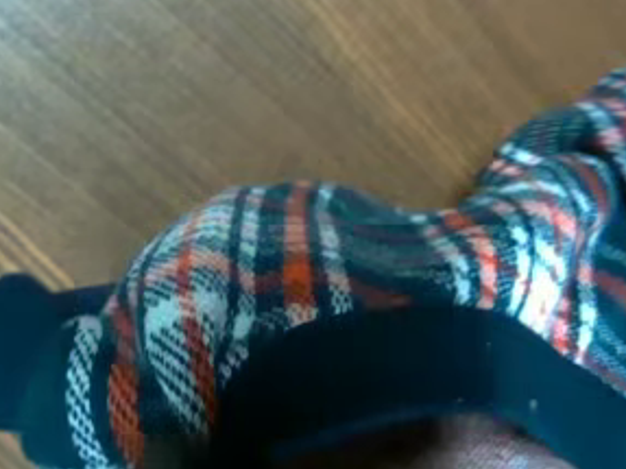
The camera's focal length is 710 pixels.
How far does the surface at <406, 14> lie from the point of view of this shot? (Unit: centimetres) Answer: 26.0 centimetres
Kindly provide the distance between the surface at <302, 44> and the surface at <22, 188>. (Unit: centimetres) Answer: 11.1 centimetres
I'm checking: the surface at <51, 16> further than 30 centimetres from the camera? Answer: nope
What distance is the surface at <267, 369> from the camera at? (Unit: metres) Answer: 0.089 metres
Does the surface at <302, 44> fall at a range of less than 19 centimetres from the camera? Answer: nope
